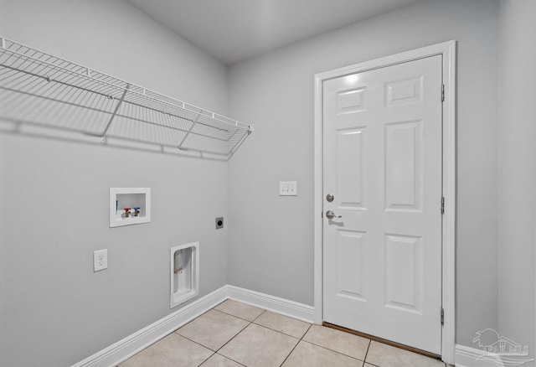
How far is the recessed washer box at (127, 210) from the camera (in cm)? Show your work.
Opposite edges: (109, 207), (150, 207)
Physical size ≈ 28.3 cm
Size in the image = 150 − 109 = 41 px
Focal length ≈ 250 px
Distance from the camera = focal length × physical size ÷ size in the image = 250 × 28.3 ÷ 41 = 172.6 cm
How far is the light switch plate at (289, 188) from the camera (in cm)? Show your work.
Opposite edges: (278, 188), (297, 188)
Physical size ≈ 16.2 cm
Size in the image = 297 − 278 = 19 px
Distance from the camera = focal length × physical size ÷ size in the image = 250 × 16.2 ÷ 19 = 213.2 cm
